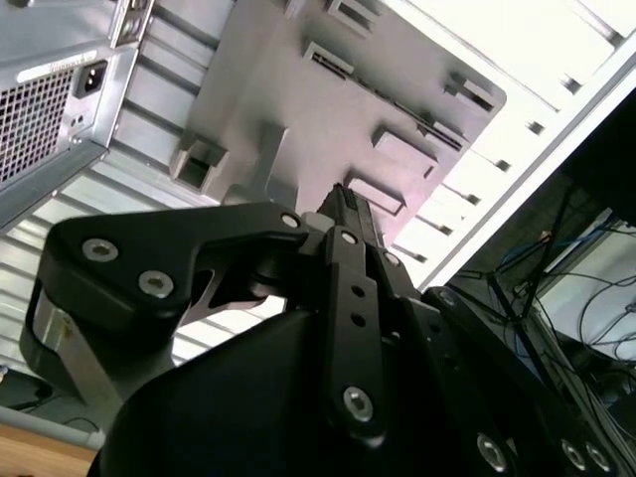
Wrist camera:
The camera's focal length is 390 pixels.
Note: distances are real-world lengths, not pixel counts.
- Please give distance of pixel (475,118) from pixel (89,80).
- 29.7 centimetres
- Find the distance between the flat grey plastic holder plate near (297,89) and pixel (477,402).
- 28.4 centimetres
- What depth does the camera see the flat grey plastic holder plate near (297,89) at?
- 31.3 centimetres
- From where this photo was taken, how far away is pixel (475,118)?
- 32.2 centimetres
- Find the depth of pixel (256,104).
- 32.1 centimetres
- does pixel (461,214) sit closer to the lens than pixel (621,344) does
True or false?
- true
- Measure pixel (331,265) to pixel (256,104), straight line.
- 25.4 centimetres
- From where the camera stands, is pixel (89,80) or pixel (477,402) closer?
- pixel (477,402)
